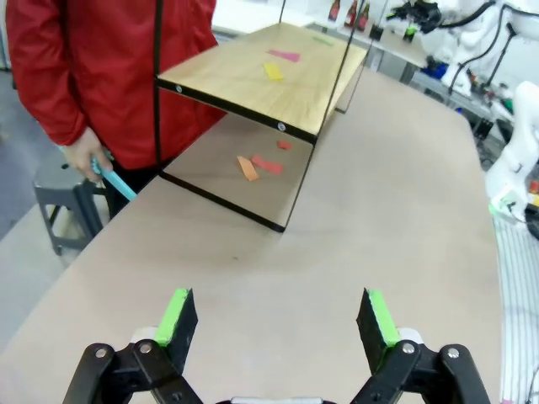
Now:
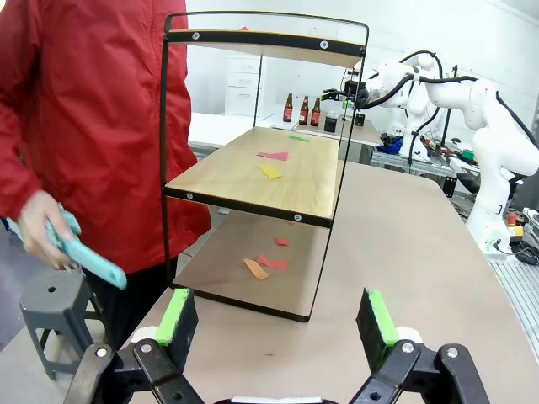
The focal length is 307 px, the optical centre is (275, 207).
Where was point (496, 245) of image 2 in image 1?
[510, 206]
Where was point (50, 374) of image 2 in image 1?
[56, 250]
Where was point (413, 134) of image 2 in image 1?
[460, 65]
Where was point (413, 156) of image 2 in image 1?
[455, 88]
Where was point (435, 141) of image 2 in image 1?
[481, 80]
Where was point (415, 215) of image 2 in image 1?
[434, 148]
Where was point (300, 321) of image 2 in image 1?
[275, 231]
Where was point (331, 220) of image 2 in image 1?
[315, 136]
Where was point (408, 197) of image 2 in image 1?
[432, 127]
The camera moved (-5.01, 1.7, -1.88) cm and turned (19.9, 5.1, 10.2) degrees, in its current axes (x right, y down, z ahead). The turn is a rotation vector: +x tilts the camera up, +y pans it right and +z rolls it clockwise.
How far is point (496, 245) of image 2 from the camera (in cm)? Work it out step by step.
Match in image 1: (510, 206)
Lens distortion: too large to triangulate
Estimated depth ≈ 83.3 cm
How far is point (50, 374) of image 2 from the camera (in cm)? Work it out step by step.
Match in image 1: (56, 250)
Lens distortion: too large to triangulate
Estimated depth ≈ 89.1 cm
